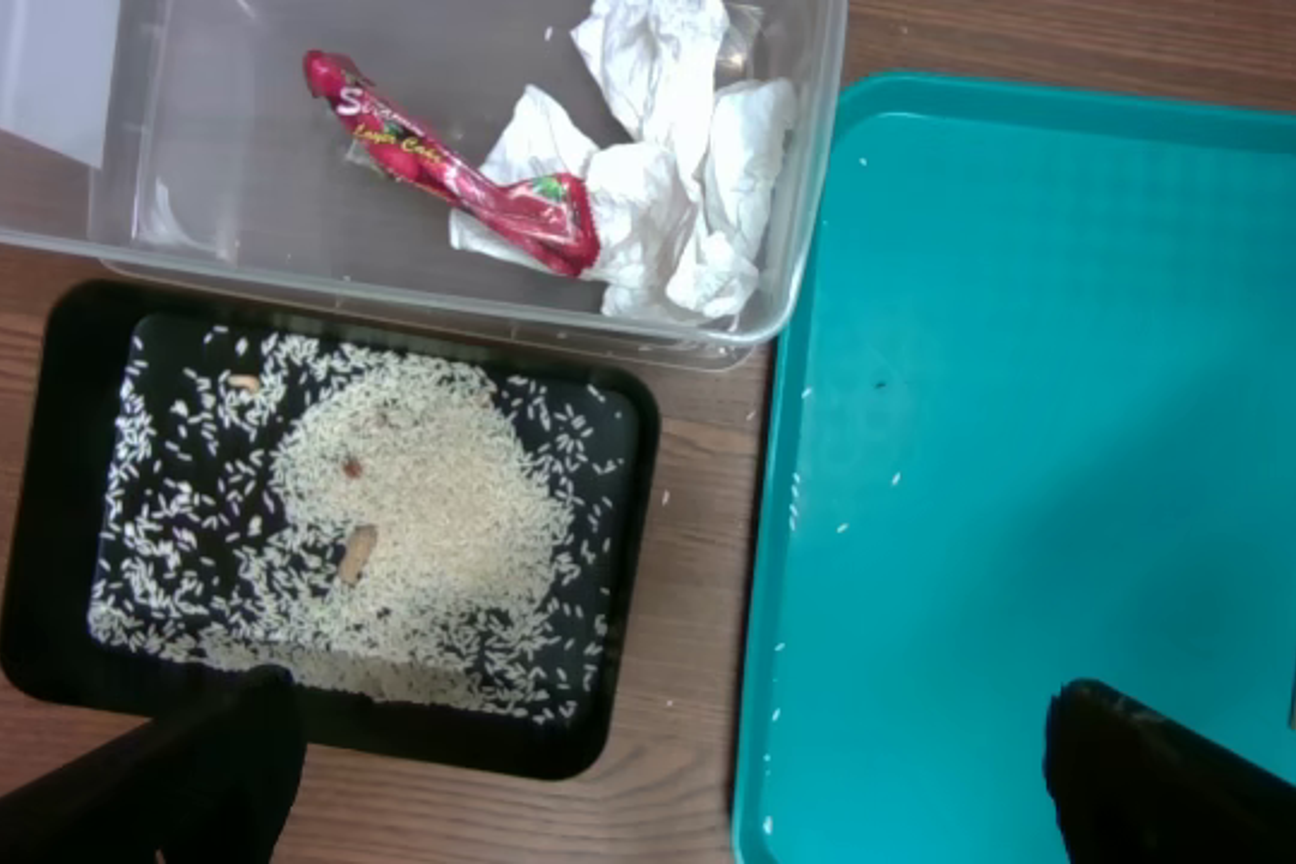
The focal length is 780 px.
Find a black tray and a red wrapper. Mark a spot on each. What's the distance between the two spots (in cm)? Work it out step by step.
Black tray: at (66, 670), depth ≈ 37.0 cm
Red wrapper: at (536, 212), depth ≈ 34.2 cm
Difference in the image plane ≈ 31.3 cm
Depth difference = 37.0 - 34.2 = 2.8 cm
Total distance = √(difference in the image plane² + depth difference²) = √(31.3² + 2.8²) = 31.4 cm
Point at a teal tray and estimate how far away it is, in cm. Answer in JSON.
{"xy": [1057, 346], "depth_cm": 38.4}
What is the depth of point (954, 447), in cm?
38.4
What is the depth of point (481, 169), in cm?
36.4
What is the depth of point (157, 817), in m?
0.07
